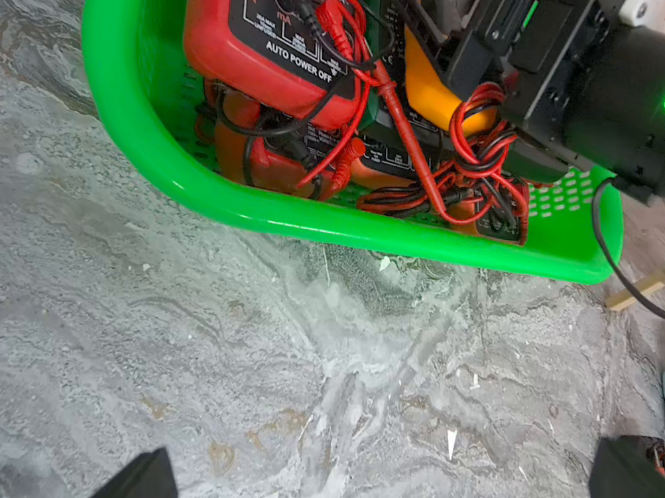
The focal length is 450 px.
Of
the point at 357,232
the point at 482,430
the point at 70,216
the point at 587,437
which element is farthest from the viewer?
the point at 587,437

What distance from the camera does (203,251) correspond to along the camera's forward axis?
0.864 ft

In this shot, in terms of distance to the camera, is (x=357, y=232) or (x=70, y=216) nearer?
(x=357, y=232)

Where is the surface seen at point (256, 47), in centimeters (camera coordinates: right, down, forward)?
(-3.0, -7.7, 17.9)

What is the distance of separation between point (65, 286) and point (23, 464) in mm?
71

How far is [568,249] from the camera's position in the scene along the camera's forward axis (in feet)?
1.125

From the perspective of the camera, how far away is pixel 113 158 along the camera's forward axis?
249mm

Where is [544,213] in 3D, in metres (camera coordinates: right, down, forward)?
(0.186, -0.029, 0.370)

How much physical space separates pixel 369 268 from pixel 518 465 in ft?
0.645

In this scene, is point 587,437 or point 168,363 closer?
point 168,363

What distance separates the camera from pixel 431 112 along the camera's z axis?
0.725 feet

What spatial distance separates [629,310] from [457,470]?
32.3 cm

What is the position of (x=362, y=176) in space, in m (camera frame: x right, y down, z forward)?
(0.021, -0.044, 0.284)

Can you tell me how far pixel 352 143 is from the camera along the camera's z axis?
9.16 inches

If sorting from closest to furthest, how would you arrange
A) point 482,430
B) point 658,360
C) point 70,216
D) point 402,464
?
point 70,216
point 402,464
point 482,430
point 658,360

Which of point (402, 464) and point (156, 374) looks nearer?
point (156, 374)

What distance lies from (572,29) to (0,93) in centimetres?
25.8

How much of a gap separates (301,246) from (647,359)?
0.457m

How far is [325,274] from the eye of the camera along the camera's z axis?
0.299m

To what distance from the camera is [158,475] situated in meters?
0.098

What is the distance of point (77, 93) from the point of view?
9.70 inches

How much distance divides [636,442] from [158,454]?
474 millimetres

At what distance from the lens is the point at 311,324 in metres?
0.288
